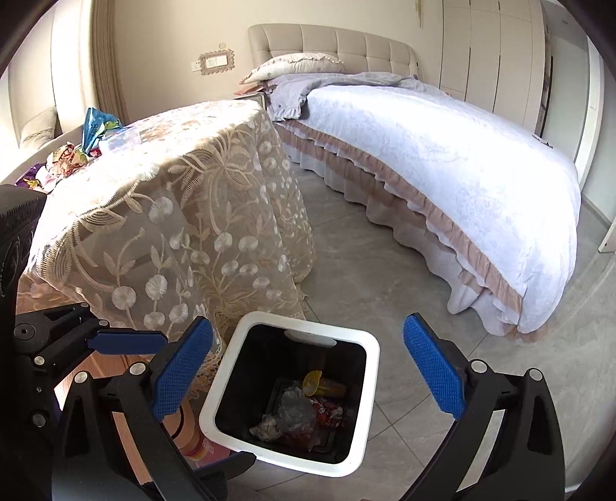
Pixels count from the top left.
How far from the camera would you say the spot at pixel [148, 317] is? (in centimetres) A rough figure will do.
18 centimetres

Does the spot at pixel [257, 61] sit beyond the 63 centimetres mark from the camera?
yes

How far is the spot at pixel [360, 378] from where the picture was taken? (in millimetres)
311 millimetres

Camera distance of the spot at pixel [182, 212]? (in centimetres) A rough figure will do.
19 centimetres

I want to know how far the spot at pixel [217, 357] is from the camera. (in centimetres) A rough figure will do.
28 centimetres

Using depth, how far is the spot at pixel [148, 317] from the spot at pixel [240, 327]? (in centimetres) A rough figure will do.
16 centimetres

